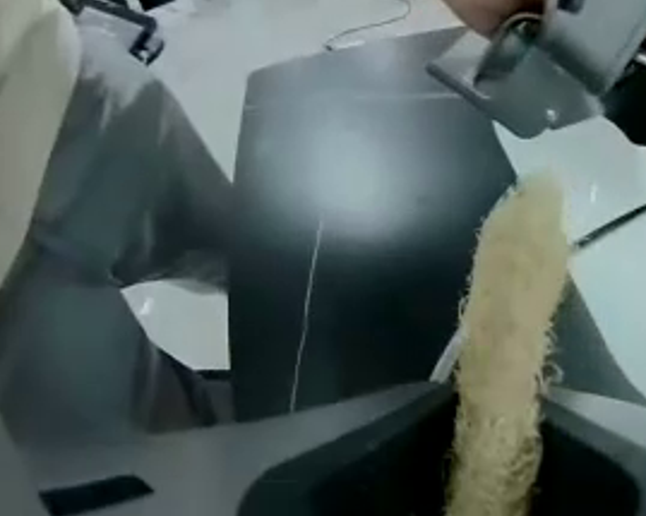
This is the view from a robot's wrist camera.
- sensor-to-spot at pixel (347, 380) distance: 0.212 metres
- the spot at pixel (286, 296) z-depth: 0.248 metres
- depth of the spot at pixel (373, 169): 0.251 metres
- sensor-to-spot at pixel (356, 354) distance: 0.214 metres
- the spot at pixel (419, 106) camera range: 0.254 metres
